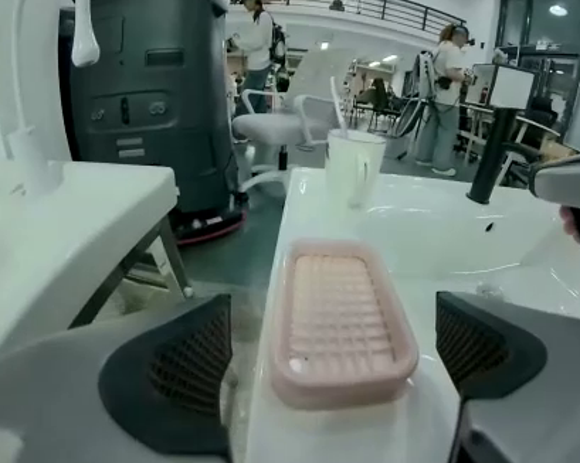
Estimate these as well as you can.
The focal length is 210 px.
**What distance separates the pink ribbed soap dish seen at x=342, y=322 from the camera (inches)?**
5.5 inches

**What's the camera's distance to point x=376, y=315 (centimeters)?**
14.3 centimeters

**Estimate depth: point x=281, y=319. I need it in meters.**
0.134 meters

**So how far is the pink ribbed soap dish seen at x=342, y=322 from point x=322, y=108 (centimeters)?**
107.6 centimeters

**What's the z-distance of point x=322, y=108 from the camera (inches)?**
37.9 inches

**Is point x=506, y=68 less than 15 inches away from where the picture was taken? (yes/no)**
no

